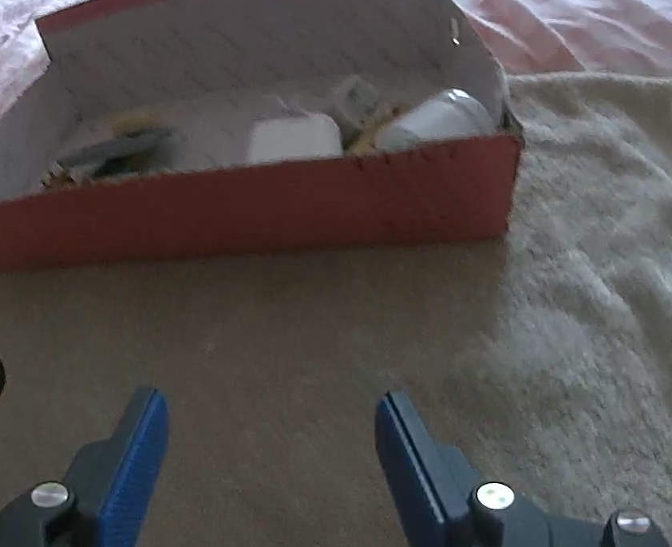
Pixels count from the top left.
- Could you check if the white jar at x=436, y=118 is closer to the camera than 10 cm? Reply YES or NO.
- NO
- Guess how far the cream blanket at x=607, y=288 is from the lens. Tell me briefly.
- Roughly 17.9 cm.
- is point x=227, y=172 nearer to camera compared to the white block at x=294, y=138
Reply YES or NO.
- YES
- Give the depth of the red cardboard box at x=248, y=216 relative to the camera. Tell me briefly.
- It's roughly 19.2 cm from the lens.
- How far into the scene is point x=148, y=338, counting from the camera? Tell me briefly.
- Around 18.7 cm.
